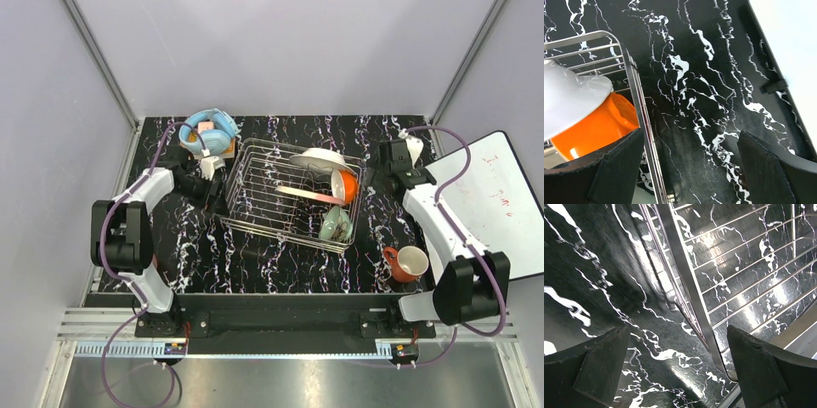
Please report the distance between the fingertips and the whiteboard at (799, 54). In millimetres, please. Roughly is fine. Format: JSON
Answer: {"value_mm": 189}
